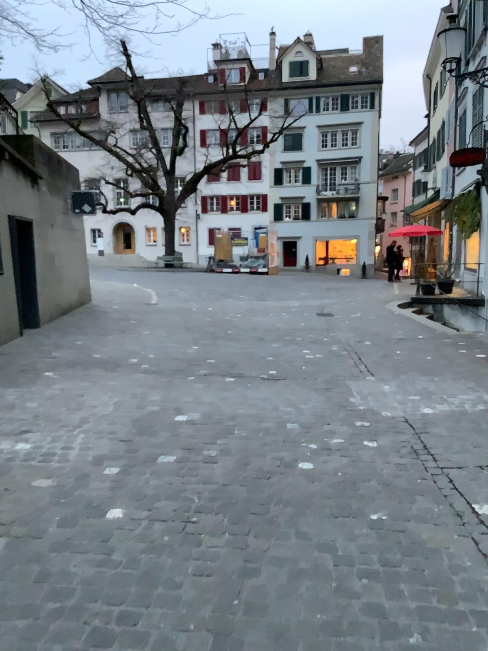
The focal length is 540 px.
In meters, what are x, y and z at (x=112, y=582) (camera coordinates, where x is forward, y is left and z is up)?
(2.15, 0.52, -1.05)

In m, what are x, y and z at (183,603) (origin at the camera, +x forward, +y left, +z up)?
(2.04, 0.23, -1.07)

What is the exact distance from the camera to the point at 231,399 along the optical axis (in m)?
4.84

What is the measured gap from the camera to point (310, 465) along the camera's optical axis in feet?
11.1

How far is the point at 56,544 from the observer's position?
241 cm

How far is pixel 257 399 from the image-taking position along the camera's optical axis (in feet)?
15.9

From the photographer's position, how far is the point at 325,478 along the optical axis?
10.5ft

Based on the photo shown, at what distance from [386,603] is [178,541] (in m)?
0.93

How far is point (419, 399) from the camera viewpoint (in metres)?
4.93

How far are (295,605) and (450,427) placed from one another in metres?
2.58

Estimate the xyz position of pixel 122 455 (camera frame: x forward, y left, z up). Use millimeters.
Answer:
(3480, 776, -878)

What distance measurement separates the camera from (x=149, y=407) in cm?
456

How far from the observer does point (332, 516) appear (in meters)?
2.73

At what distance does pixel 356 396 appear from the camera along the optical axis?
499 cm

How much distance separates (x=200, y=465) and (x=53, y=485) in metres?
0.86

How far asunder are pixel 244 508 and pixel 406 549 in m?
0.82

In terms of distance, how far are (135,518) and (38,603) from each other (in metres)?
0.68
